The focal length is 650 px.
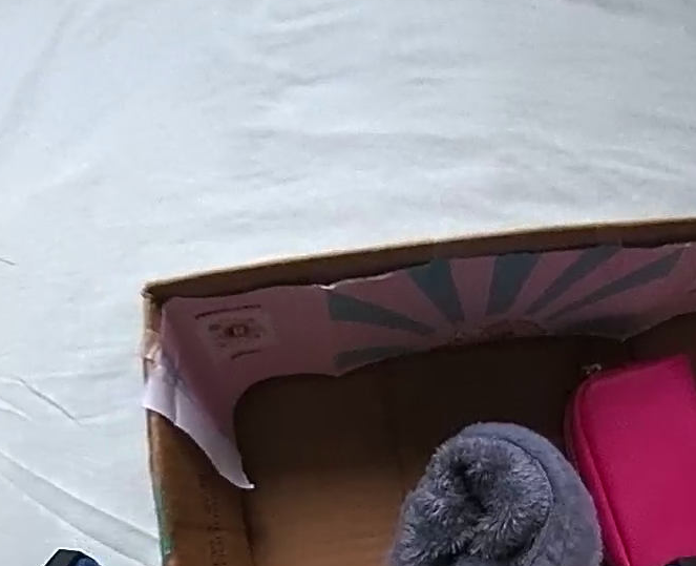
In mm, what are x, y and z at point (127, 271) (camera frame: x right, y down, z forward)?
(-116, -9, 328)

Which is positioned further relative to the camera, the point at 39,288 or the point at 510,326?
the point at 39,288

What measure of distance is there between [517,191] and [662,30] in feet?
0.668

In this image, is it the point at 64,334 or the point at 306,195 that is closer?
the point at 64,334

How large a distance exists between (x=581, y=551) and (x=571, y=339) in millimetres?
117

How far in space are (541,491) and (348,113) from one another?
24.3cm

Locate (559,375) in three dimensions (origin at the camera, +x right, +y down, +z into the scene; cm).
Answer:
(10.2, 4.3, 30.0)

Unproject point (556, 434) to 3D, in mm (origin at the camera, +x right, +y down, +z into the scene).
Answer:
(99, 70, 289)

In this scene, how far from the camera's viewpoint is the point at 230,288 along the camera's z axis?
9.08 inches

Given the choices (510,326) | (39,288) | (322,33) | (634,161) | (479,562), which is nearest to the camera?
(479,562)

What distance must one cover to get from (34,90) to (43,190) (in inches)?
3.46

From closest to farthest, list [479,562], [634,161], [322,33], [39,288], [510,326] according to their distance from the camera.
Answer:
1. [479,562]
2. [510,326]
3. [39,288]
4. [634,161]
5. [322,33]

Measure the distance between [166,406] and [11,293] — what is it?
0.175 meters

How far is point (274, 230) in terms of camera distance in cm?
33.9

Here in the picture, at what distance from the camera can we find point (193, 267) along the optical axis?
330mm

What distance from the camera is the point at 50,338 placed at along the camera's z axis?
0.312 meters

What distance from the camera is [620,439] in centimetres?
25.9

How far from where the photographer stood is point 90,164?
1.173 feet

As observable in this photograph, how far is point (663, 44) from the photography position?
1.332 feet

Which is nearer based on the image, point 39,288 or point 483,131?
point 39,288

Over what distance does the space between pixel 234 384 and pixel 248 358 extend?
18 millimetres

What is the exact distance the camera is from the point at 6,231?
339 millimetres

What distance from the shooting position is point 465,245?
9.21 inches
